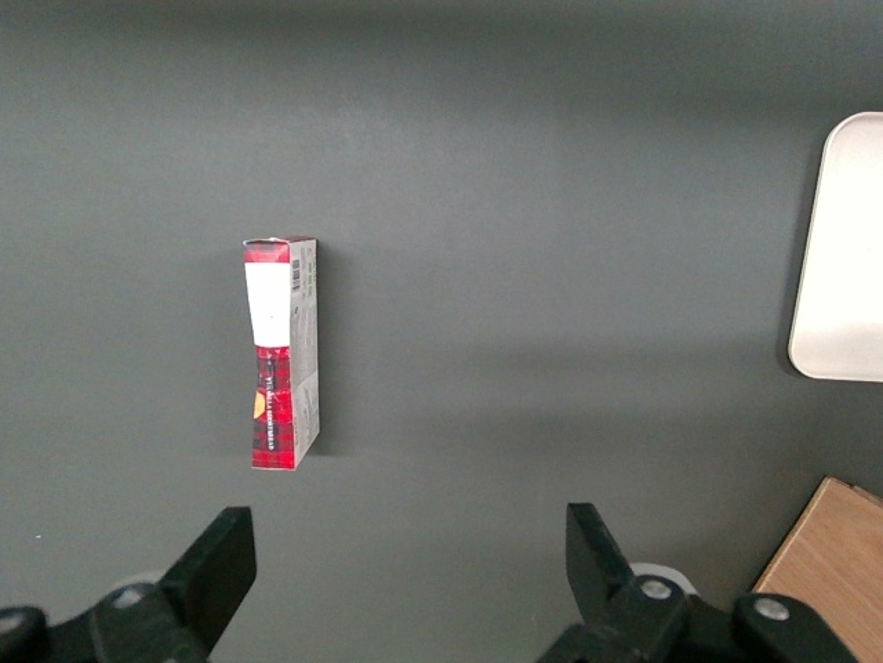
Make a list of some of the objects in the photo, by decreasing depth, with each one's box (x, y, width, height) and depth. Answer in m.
white plastic tray: [789, 112, 94, 269]; 0.540 m
brown wooden box: [755, 478, 128, 185]; 0.537 m
red and white box: [244, 236, 76, 234]; 0.432 m

